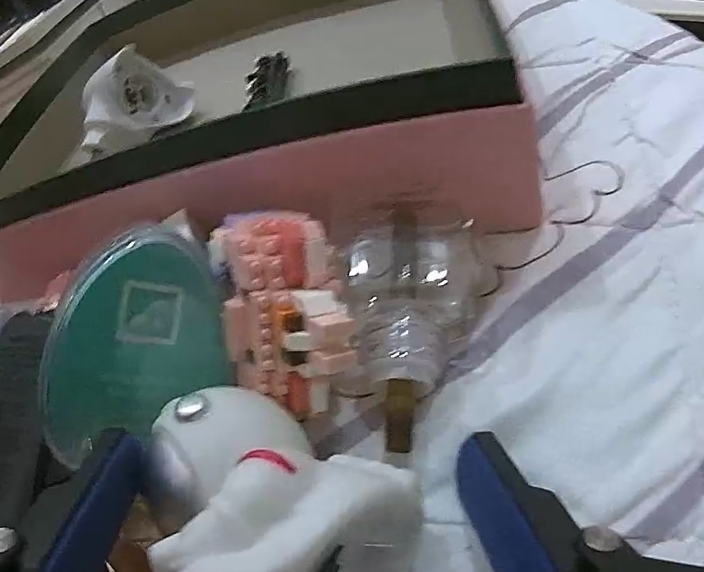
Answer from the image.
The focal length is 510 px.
Q1. Is the pink box at (273,189) nearer to the camera than the white toy at (298,542), or the other way round?
[a] the white toy
[b] the pink box
A1. [a]

Q2. Would the spot at (374,106) be more than 7 cm from the camera in this shot?
[a] No
[b] Yes
A2. [b]

Q3. distance the white toy at (298,542) and the pink box at (273,189)
[a] 4.9 cm
[b] 10.5 cm
A3. [b]

Q4. How far back from the lens is the spot at (326,209)?
[a] 75.2 cm
[b] 165.2 cm
[c] 34.3 cm
[d] 15.6 cm
A4. [d]

Q5. The spot at (471,360) is how far from the camera?
[a] 22.2 cm
[b] 13.3 cm
A5. [b]

Q6. I'm wondering how far the spot at (25,173) is from the spot at (338,409).
[a] 25.7 cm
[b] 73.4 cm
[c] 43.5 cm
[d] 123.9 cm
A6. [a]

Q7. Compute the depth of the spot at (315,204) in camera coordinates.
[a] 23.3 cm
[b] 6.8 cm
[c] 15.4 cm
[d] 10.2 cm
A7. [c]

Q8. Which is closer: the spot at (25,173), the spot at (338,409)?
[a] the spot at (338,409)
[b] the spot at (25,173)
A8. [a]

